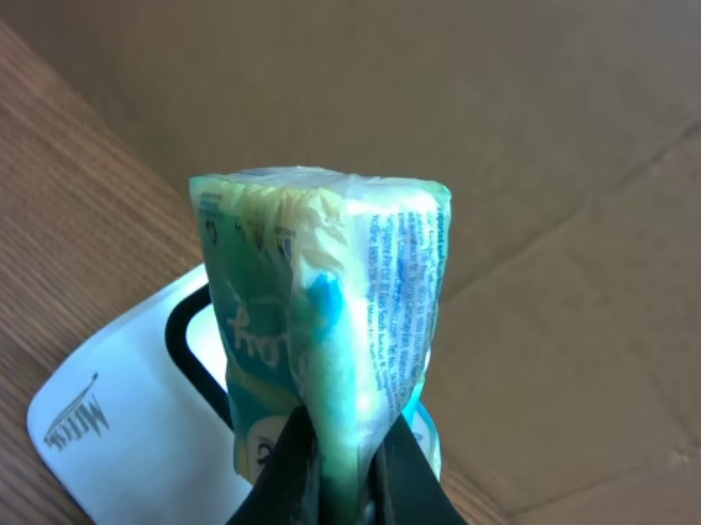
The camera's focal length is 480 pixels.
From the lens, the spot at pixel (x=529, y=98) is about 204mm away.
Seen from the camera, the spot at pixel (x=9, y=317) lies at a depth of 191mm.
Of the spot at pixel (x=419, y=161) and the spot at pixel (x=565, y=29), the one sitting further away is the spot at pixel (x=419, y=161).
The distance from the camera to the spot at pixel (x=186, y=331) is 156mm.
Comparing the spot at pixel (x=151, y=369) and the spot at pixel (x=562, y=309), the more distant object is the spot at pixel (x=562, y=309).
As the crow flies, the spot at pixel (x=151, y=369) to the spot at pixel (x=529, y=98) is 184mm.
